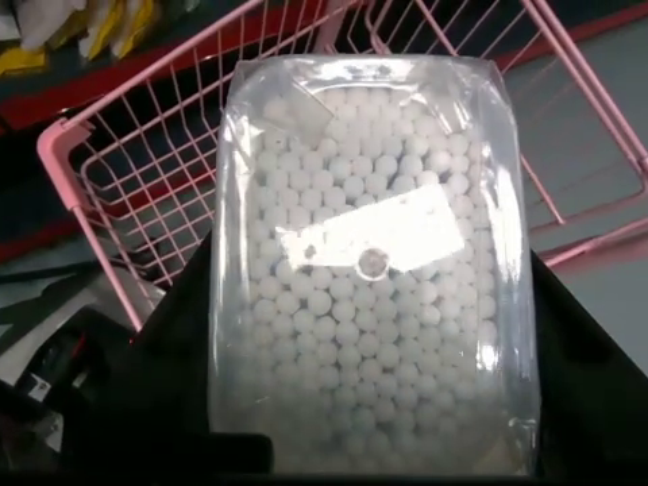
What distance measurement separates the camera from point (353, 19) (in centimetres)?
60.9

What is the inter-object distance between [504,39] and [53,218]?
1.155 m

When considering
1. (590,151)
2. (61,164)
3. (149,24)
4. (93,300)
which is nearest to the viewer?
(61,164)

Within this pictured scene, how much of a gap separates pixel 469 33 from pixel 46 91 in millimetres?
813

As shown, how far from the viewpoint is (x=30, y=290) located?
3.703 feet

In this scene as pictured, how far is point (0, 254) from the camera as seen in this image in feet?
3.559

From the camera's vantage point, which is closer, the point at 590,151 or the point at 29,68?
the point at 29,68

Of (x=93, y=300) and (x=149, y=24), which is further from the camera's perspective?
(x=93, y=300)

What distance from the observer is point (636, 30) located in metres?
1.178

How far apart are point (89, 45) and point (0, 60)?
0.457 feet

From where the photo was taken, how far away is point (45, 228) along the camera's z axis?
106.3 cm

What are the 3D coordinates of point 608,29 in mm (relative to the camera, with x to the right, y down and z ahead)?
(733, -554, 1149)

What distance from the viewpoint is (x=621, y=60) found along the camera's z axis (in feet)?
3.877

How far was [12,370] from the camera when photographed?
34.60 inches

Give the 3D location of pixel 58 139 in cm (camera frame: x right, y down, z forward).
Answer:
(-25.6, -9.9, 42.2)

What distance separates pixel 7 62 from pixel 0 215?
51.0 cm

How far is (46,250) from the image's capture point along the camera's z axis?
1138 mm

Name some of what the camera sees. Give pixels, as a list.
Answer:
- tub [365,243]
